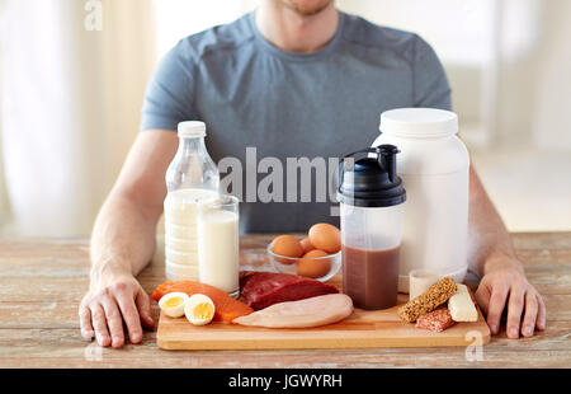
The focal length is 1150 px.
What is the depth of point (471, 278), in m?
1.730
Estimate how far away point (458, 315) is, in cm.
153.2
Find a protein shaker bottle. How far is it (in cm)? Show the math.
Pixel: (371, 226)
Opposite edges: (371, 148), (371, 308)
Size in pixels = 308 - 148 = 160 px
True size ≈ 21.6 cm
Distance = focal length · true size / size in pixels = 1150 · 21.6 / 160 = 155.2 cm
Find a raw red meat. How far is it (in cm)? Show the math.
Pixel: (279, 287)
Opposite edges: (240, 287), (338, 290)
Size in pixels = √((338 - 240)² + (290 - 287)²) = 98 px
True size ≈ 13.6 cm
Distance = focal length · true size / size in pixels = 1150 · 13.6 / 98 = 159.6 cm
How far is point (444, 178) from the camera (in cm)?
157.3
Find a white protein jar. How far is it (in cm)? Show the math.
Pixel: (430, 190)
Opposite edges: (420, 108), (440, 273)
Size in pixels = √((440 - 420)² + (273 - 108)²) = 166 px
True size ≈ 22.9 cm
Distance = focal length · true size / size in pixels = 1150 · 22.9 / 166 = 158.6 cm
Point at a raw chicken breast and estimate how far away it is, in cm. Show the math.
Pixel: (301, 313)
Opposite edges: (232, 322), (352, 305)
Size in pixels = √((352 - 232)² + (322 - 305)²) = 121 px
True size ≈ 16.2 cm
Distance = focal length · true size / size in pixels = 1150 · 16.2 / 121 = 154.0 cm
